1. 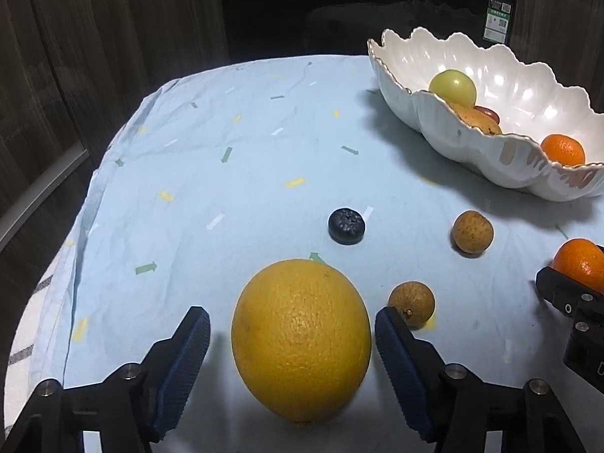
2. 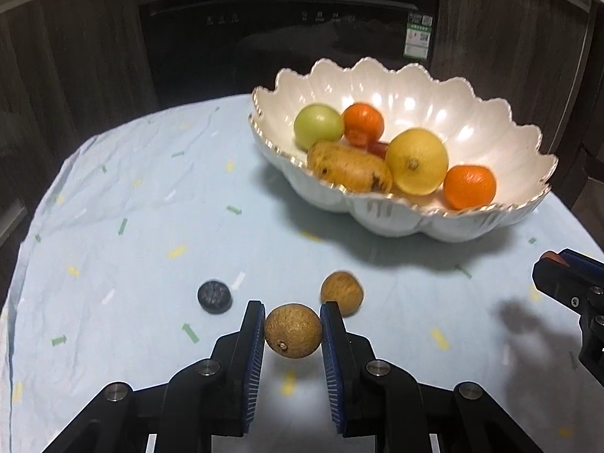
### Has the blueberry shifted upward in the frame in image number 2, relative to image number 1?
no

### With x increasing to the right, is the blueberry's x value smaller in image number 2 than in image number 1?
yes

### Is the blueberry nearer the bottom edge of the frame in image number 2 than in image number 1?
yes

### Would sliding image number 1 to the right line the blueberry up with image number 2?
no

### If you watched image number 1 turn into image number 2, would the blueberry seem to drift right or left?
left

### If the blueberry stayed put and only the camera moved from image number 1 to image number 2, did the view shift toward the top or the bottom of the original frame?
the top

